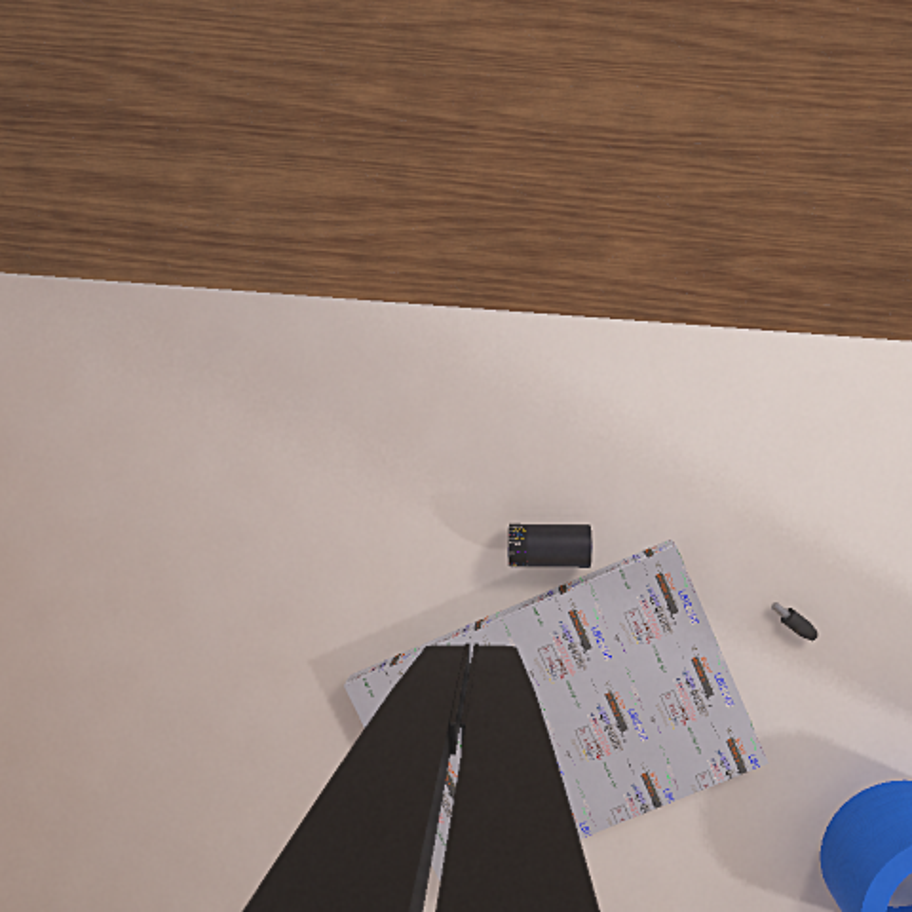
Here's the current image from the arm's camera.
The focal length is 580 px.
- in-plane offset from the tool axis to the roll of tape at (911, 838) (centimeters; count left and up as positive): -23, -22
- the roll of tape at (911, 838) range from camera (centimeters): 34
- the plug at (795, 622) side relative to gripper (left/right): right
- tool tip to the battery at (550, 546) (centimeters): 23
